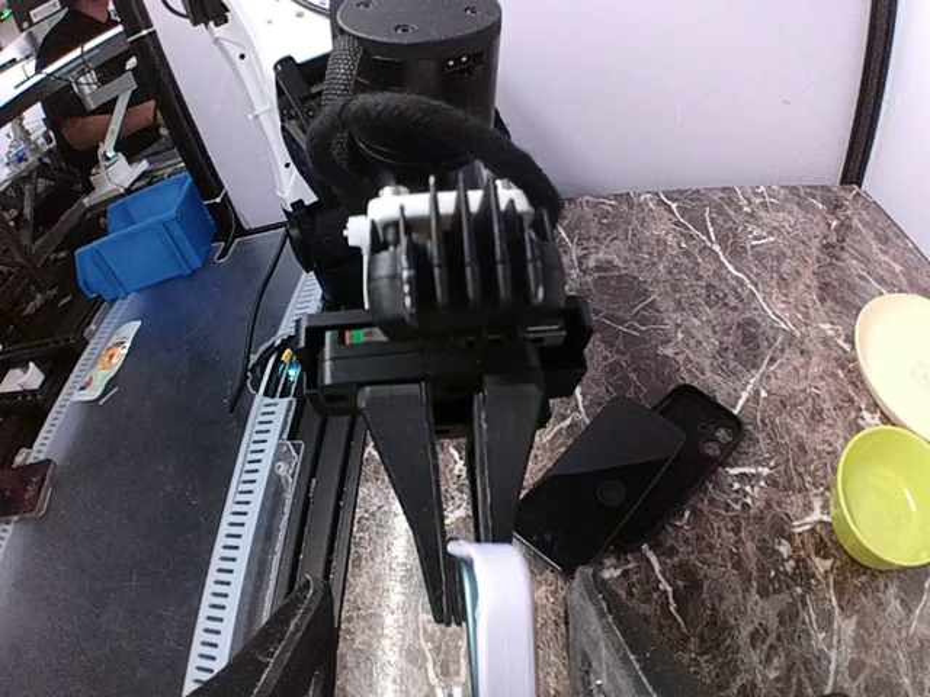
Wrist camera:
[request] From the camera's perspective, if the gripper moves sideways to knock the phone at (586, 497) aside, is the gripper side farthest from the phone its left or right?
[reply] left
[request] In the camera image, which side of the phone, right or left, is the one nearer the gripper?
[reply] left
